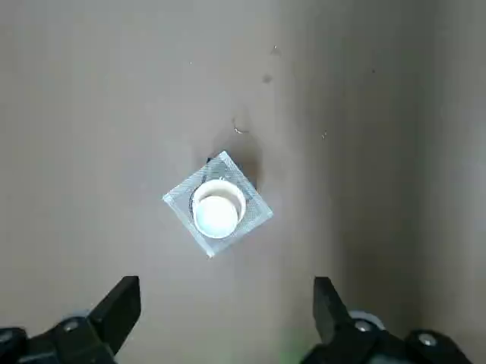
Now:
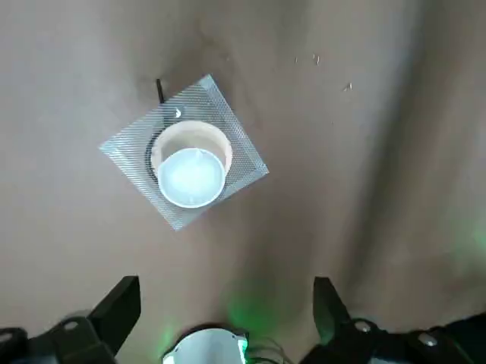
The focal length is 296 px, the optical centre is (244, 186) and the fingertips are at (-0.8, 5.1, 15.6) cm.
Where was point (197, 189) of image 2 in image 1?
[219, 225]
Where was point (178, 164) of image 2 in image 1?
[206, 207]
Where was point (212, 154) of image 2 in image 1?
[228, 201]
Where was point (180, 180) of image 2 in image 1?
[208, 218]
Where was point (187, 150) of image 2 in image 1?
[212, 197]
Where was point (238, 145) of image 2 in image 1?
[249, 196]
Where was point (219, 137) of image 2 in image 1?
[235, 191]
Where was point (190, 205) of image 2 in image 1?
[215, 235]
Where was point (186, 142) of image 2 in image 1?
[213, 194]
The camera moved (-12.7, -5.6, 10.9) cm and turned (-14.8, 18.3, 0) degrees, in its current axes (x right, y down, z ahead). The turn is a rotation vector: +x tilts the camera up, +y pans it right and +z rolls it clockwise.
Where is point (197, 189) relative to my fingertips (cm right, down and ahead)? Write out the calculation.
Match in image 1: (219, 225)
Lens distortion: small
With the camera's turn undone = (219, 225) rotated by (14.8, -18.3, 0) degrees = (117, 147)
Disparity in x = 117 - 197 = -80 px
Pixels from centre = 117 - 244 = -127 px
Depth = (focal length · move right - pixels from centre · move ahead) / disparity = (296 · (-12.7) - (-127) · 10.9) / (-80) = (-3759.2 - (-1384.3)) / (-80) = -2374.9 / (-80) = 29.7 cm
Right of the camera = (x - centre x) · depth / focal length = (197 - 244) · 29.7 / 296 = -4.7 cm
Down from the camera = (y - centre y) · depth / focal length = (189 - 186) · 29.7 / 296 = 0.3 cm
Offset = (right, down, depth) - fingertips = (-4.7, 0.3, 29.7) - (-0.8, 5.1, 15.6) = (-3.9, -4.8, 14.1) cm
Between the fingers? no
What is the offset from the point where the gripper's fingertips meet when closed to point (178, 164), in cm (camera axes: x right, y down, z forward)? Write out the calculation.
Match in image 1: (206, 207)
Lens distortion: small
With the camera's turn undone = (206, 207) rotated by (14.8, -18.3, 0) degrees = (100, 127)
Disparity in x = 100 - 178 = -78 px
Pixels from centre = 100 - 244 = -144 px
Depth = (focal length · move right - pixels from centre · move ahead) / disparity = (296 · (-12.7) - (-144) · 10.9) / (-78) = (-3759.2 - (-1569.6)) / (-78) = -2189.6 / (-78) = 28.1 cm
Right of the camera = (x - centre x) · depth / focal length = (178 - 244) · 28.1 / 296 = -6.3 cm
Down from the camera = (y - centre y) · depth / focal length = (164 - 186) · 28.1 / 296 = -2.1 cm
Offset = (right, down, depth) - fingertips = (-6.3, -2.1, 28.1) - (-0.8, 5.1, 15.6) = (-5.5, -7.2, 12.5) cm
Between the fingers? no
